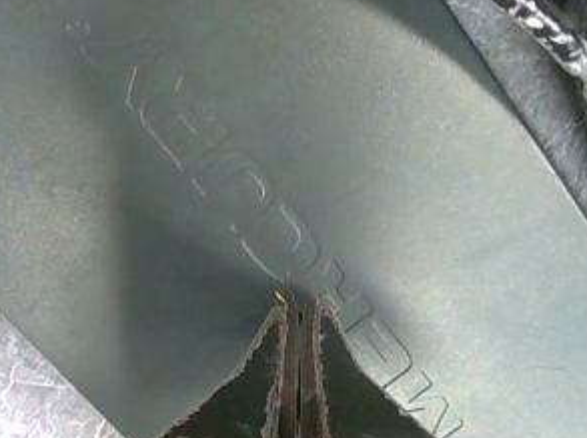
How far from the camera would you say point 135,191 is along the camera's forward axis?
143 mm

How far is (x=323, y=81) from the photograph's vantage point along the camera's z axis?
0.141m

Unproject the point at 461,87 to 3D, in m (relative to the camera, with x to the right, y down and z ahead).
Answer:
(0.031, -0.024, 0.143)

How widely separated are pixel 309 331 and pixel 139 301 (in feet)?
0.115

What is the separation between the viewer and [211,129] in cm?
14.1

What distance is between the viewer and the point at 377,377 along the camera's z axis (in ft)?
0.517

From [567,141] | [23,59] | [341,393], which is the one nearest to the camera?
[341,393]

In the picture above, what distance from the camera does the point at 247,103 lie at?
5.54 inches

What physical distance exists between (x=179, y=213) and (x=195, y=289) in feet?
0.049

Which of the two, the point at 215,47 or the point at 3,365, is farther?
the point at 3,365

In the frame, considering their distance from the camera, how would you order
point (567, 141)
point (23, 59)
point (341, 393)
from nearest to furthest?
point (341, 393)
point (23, 59)
point (567, 141)

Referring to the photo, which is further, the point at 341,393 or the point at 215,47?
the point at 215,47

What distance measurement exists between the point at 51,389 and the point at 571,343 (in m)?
0.114

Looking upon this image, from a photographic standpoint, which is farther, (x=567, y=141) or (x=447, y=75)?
(x=567, y=141)

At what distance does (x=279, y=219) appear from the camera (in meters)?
0.147

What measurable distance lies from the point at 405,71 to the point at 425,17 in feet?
0.033

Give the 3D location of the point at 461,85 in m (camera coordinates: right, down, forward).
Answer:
(0.031, -0.025, 0.143)

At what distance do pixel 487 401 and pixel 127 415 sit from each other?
7.3 cm

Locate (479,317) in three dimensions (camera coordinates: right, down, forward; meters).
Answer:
(0.037, 0.020, 0.156)

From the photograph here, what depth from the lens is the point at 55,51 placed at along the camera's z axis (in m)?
0.135

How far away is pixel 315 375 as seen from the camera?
0.112m

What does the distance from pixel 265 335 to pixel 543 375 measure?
6.4 centimetres

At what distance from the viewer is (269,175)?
145 mm
